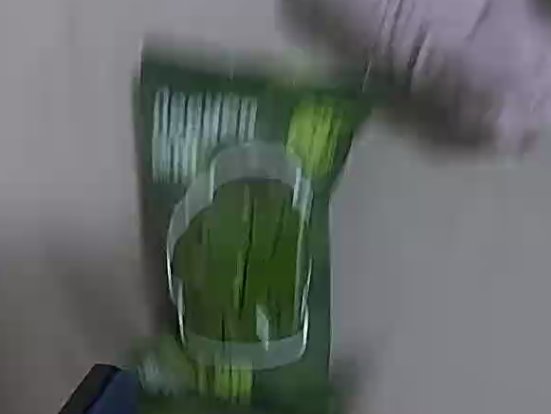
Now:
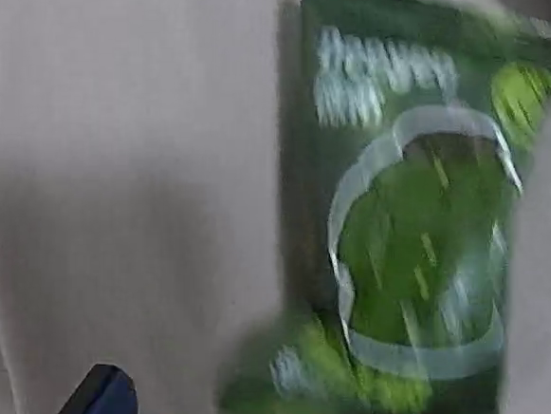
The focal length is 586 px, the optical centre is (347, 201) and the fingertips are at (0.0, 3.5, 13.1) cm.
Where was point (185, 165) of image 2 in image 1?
[72, 213]
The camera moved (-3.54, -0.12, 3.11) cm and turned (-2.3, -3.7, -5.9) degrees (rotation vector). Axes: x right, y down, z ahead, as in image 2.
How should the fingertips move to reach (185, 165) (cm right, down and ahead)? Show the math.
Match in image 1: (72, 213)
Lens distortion: too large to triangulate
Depth: about 15.3 cm
Right of the camera: about -4.4 cm
Down from the camera: about -1.0 cm
From the fingertips = (right, down, depth) - fingertips = (-4.4, -1.0, 15.3) - (0.0, 3.5, 13.1) = (-4.4, -4.5, 2.2) cm
Between the fingers? no
